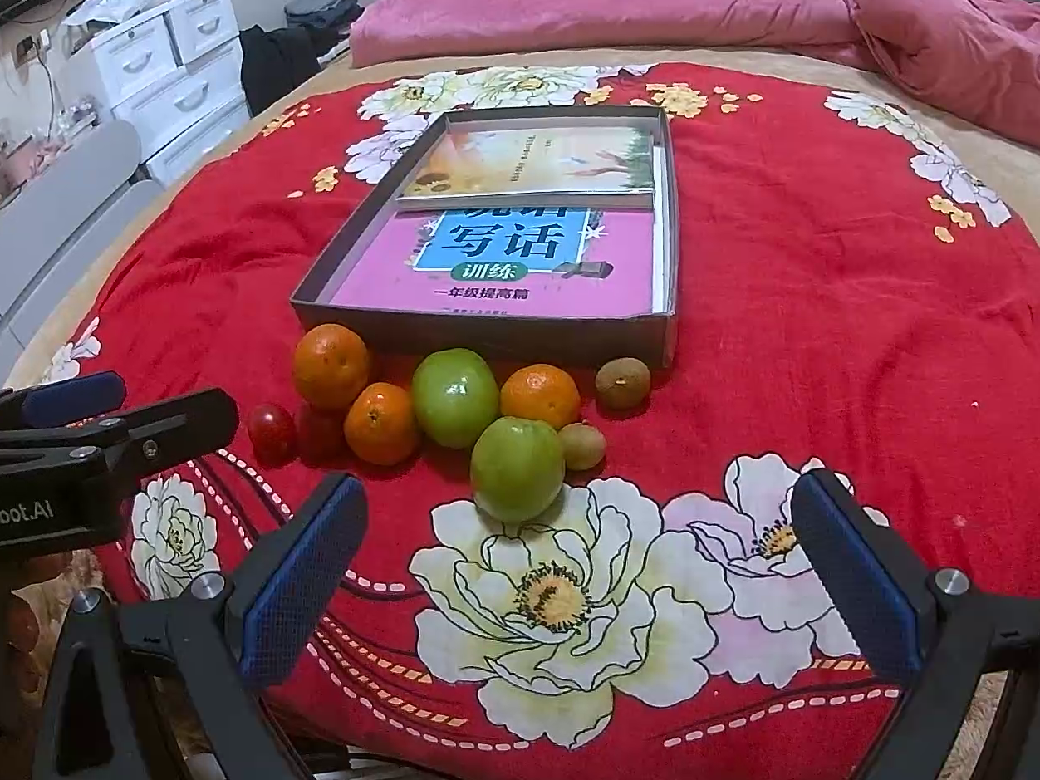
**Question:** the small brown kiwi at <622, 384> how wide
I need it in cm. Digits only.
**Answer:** 2.7

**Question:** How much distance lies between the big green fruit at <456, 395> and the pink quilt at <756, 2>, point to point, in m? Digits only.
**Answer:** 0.794

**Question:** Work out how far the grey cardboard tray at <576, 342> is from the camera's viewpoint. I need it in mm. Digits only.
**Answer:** 255

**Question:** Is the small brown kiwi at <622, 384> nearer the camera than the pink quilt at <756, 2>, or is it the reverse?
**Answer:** small brown kiwi

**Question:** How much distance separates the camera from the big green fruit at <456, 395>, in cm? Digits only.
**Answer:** 22.7

